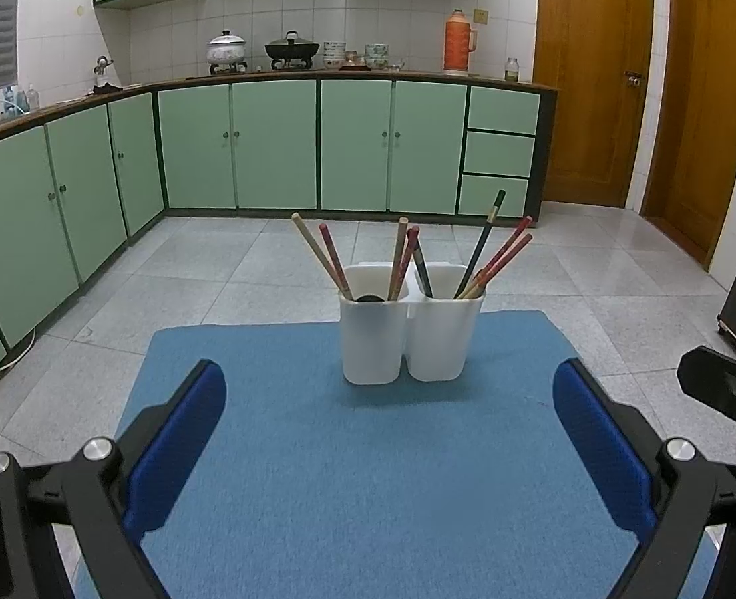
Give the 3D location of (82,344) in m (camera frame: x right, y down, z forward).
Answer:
(-1.044, 0.194, 1.236)

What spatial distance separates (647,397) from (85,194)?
2275 millimetres

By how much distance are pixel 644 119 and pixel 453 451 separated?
2.972 m

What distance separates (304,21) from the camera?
2.064 m

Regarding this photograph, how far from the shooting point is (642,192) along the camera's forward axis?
2.419m

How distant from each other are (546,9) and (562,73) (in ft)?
1.461

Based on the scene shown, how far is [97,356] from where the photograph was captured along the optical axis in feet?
3.935

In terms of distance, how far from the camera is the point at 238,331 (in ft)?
1.799

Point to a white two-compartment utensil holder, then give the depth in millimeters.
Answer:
(415, 333), 443 millimeters

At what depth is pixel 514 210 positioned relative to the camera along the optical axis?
2.103 metres

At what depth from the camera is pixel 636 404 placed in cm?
105.6

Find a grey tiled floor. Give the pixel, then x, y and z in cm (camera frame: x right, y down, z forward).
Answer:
(268, 256), at (-45.4, -19.1, 183.5)

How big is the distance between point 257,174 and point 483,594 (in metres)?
2.149

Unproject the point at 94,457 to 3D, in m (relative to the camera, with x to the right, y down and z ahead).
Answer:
(-0.059, 0.036, 0.069)

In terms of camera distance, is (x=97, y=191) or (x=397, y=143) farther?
(x=397, y=143)

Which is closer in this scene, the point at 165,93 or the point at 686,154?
the point at 165,93

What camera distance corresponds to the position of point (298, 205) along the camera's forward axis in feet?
7.144

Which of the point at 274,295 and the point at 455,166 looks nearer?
the point at 274,295

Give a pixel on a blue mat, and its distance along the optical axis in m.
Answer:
(361, 485), 0.360 m

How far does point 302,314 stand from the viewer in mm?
1468
